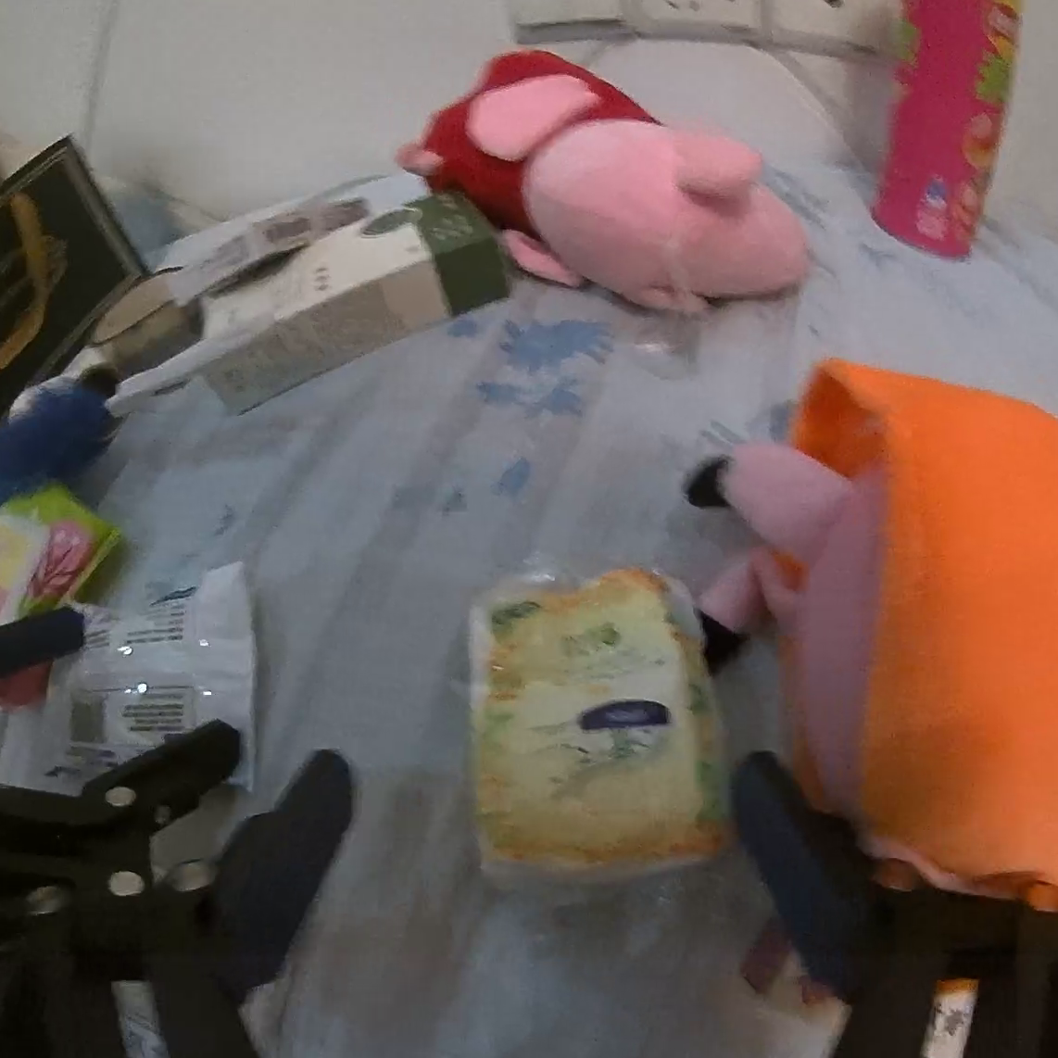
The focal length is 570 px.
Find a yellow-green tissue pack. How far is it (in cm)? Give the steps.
Pixel: (598, 720)
Endpoints: (471, 737), (716, 714)
Size in the image = √((716 − 471)² + (737 − 714)²) = 246 px
Physical size ≈ 4.7 cm
Distance from the camera = focal length × physical size / size in the image = 570 × 4.7 / 246 = 10.9 cm
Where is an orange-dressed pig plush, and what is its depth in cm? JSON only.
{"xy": [1010, 636], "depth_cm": 6.3}
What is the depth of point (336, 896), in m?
0.130
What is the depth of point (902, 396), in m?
0.080
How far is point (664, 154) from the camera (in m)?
0.153
